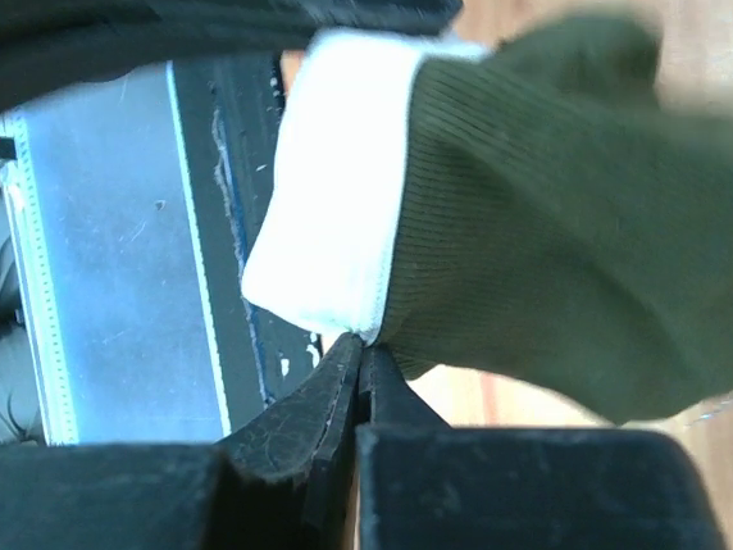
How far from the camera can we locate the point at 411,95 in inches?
4.85

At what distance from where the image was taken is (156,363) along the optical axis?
528 millimetres

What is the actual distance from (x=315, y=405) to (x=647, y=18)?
221 millimetres

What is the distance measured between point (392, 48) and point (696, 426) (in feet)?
0.67

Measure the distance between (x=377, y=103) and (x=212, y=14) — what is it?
4.4cm

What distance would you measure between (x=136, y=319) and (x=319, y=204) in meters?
0.47

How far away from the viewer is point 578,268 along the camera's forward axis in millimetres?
146

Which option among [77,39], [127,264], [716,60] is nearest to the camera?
[77,39]

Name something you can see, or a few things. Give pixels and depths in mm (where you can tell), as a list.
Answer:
- white band (341, 196)
- green fabric (617, 273): 148 mm

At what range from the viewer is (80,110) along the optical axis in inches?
23.03

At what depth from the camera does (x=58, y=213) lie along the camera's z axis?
2.131ft

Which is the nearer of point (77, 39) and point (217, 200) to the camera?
point (77, 39)

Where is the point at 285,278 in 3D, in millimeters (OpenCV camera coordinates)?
(-20, 1, 137)

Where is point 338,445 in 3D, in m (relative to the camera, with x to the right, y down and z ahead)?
(-0.004, 0.025, 0.080)

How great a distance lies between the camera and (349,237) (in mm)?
131

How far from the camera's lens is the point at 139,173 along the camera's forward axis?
515mm

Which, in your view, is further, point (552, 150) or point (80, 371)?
point (80, 371)

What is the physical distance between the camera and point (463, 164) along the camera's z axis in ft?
0.41
